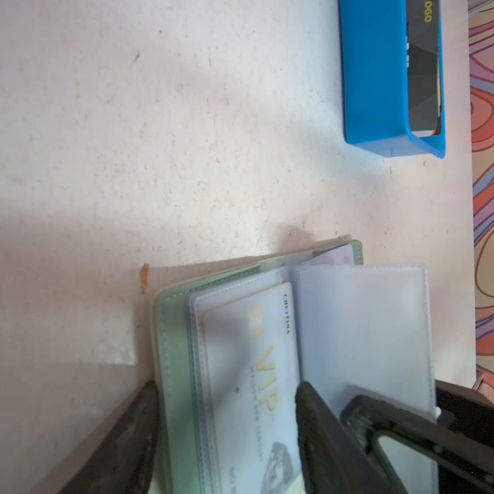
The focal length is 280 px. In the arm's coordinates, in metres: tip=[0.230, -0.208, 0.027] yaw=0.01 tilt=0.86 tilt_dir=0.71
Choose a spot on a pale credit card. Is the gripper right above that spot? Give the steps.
Pale credit card: at (257, 363)
Spot straight below the gripper: (206, 392)
Error right in the image ≈ 0.026 m
Error up in the image ≈ 0.004 m
Image right, in the arm's axes = (cos(yaw), sin(yaw)) = (cos(0.01), sin(0.01)) = (1.000, 0.010)
Image up, in the arm's axes = (-sin(yaw), cos(yaw)) = (-0.010, 1.000)
Move = error right * image right + error up * image up = 0.026 * (1.000, 0.010) + 0.004 * (-0.010, 1.000) = (0.026, 0.004) m
Goal = tip + move = (0.230, -0.208) + (0.026, 0.004) = (0.256, -0.204) m
Distance to move = sqrt(0.026^2 + 0.004^2) = 0.026 m
Lined up (within 0.02 m)? 0.026 >= 0.02, so no
